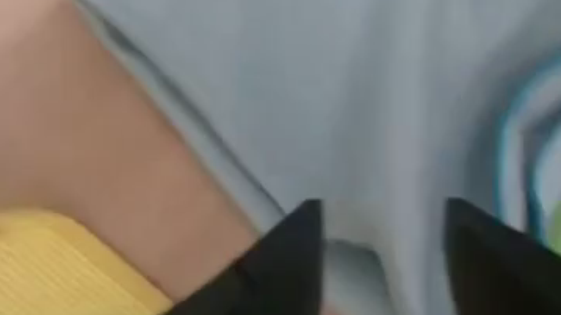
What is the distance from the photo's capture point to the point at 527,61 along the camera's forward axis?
185 millimetres

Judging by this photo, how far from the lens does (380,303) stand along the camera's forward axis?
6.84 inches

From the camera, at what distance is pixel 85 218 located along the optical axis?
14.4 centimetres

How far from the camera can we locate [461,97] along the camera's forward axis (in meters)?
0.18

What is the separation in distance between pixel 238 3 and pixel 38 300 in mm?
94

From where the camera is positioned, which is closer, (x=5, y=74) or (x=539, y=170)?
(x=5, y=74)

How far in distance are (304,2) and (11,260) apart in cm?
10.5

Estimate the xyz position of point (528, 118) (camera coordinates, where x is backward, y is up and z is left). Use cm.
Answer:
(-18.3, 1.5, -9.5)

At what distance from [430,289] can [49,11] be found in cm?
14.4

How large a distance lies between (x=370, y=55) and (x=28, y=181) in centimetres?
10.6

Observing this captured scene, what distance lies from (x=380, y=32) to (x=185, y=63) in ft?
0.21

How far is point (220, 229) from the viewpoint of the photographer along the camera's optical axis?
0.16m

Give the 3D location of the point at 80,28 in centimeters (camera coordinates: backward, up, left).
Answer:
(-13.7, 3.4, 5.2)

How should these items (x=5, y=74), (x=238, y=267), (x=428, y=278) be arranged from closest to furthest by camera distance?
(x=238, y=267), (x=5, y=74), (x=428, y=278)

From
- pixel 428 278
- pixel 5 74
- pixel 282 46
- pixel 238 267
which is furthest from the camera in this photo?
pixel 428 278

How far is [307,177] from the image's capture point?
163 millimetres

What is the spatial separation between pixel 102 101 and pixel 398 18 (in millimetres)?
96

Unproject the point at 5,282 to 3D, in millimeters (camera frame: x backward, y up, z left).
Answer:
(-130, -30, 65)

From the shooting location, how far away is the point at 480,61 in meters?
0.18

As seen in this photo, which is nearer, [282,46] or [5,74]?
[5,74]

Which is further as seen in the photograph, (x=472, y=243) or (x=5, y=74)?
(x=5, y=74)

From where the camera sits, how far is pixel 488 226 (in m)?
0.09

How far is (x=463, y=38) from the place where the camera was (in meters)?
0.18
